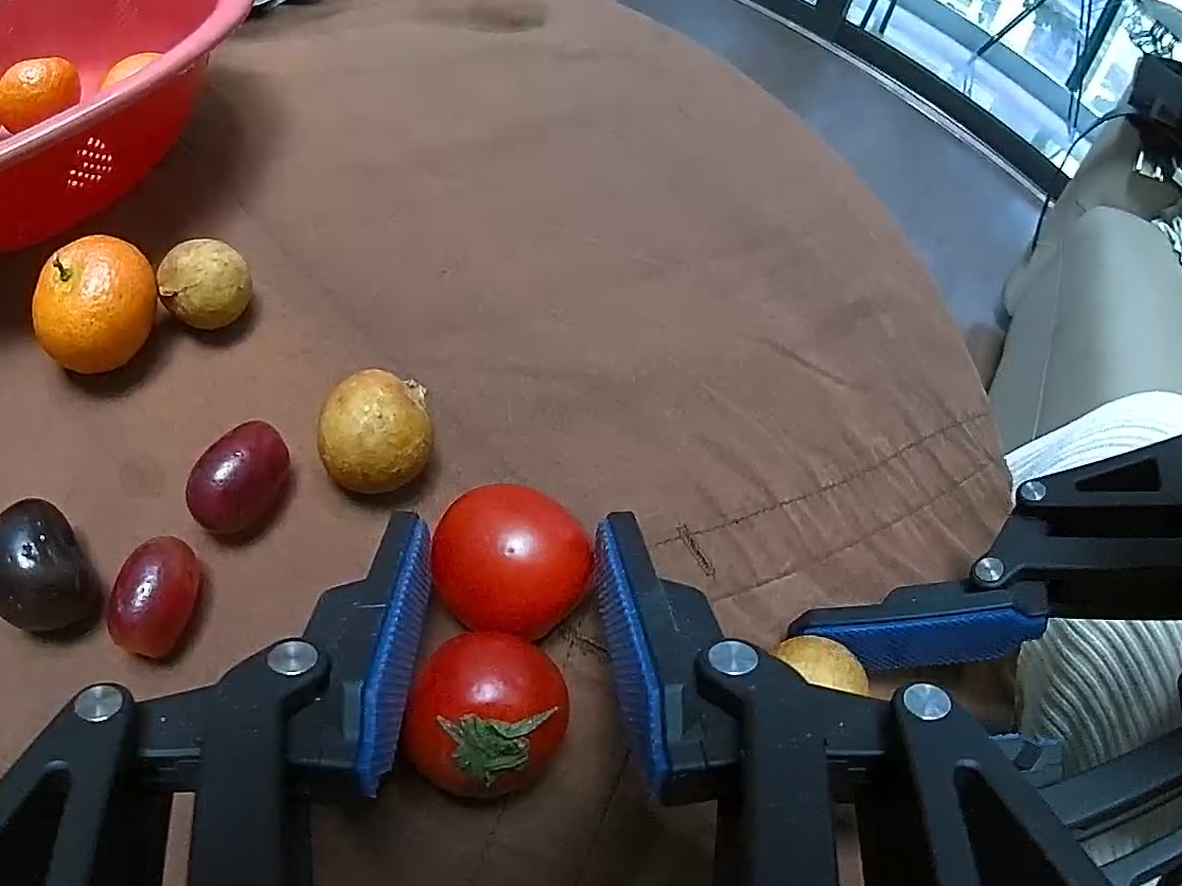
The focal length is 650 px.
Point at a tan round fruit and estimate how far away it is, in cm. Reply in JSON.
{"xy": [374, 427], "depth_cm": 13.7}
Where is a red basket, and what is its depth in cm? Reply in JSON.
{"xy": [174, 1], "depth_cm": 22.6}
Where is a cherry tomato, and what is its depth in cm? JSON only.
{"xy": [487, 709], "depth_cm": 9.6}
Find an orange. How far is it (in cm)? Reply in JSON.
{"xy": [92, 307], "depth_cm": 14.1}
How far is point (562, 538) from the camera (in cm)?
12.2
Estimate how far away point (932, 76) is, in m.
1.624
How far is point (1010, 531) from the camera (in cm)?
11.7
